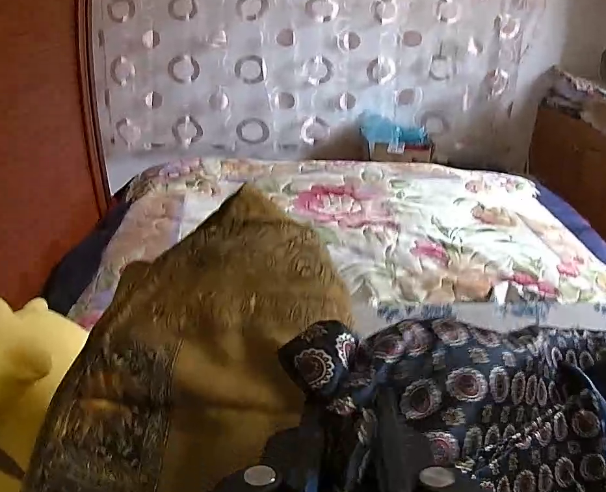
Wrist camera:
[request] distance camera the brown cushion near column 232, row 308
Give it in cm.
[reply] Close to 22.1 cm.
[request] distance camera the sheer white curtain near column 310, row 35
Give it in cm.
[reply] Close to 165.2 cm.
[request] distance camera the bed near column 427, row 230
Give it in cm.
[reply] Close to 93.6 cm.
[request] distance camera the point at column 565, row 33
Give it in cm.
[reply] Close to 160.8 cm.
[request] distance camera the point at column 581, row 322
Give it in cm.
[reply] Close to 28.4 cm.
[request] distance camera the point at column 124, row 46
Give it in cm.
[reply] Close to 159.2 cm.
